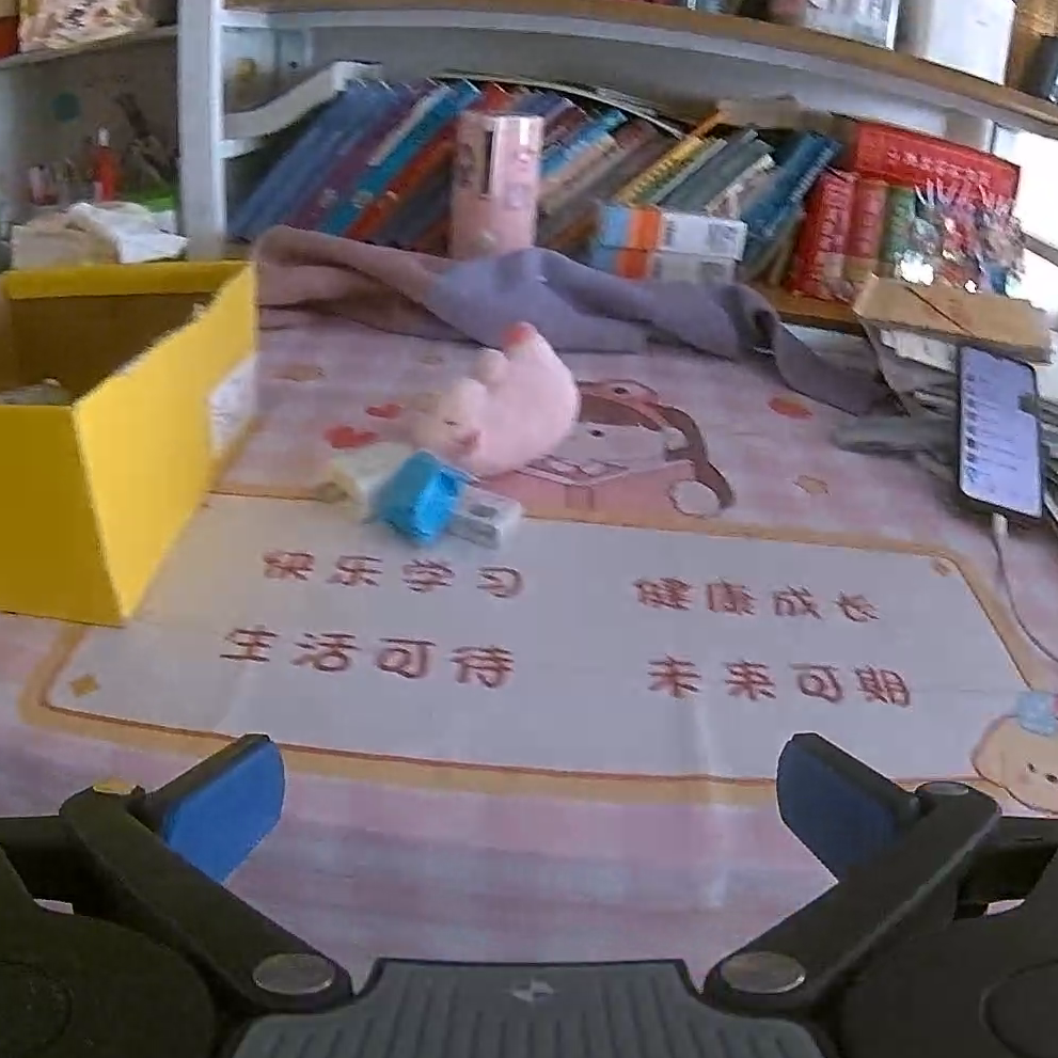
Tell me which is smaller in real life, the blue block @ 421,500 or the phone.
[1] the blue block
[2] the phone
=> 1
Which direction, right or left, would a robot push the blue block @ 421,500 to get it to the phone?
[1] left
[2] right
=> 2
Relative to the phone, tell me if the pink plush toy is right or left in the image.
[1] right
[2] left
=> 2
